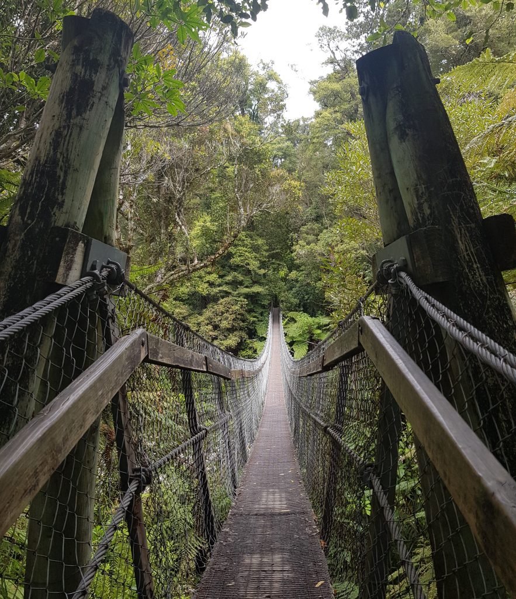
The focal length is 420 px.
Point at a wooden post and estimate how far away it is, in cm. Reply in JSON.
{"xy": [199, 468], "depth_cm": 257.5}
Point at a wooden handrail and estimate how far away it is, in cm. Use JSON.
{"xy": [183, 358], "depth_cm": 209.3}
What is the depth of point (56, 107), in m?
1.520
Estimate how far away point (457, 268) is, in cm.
132.6
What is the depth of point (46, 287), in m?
1.401
